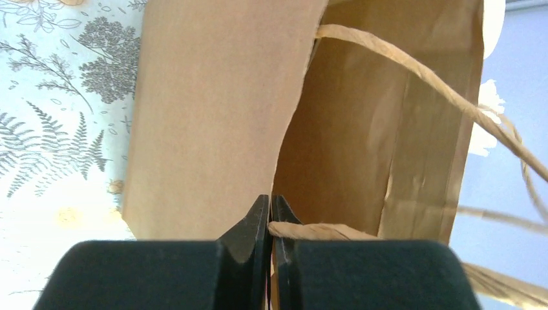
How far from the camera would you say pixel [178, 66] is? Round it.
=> About 22 centimetres
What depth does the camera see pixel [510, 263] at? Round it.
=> About 58 centimetres
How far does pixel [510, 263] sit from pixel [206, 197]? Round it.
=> About 69 centimetres
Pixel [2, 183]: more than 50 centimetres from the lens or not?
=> No
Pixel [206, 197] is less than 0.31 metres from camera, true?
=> Yes
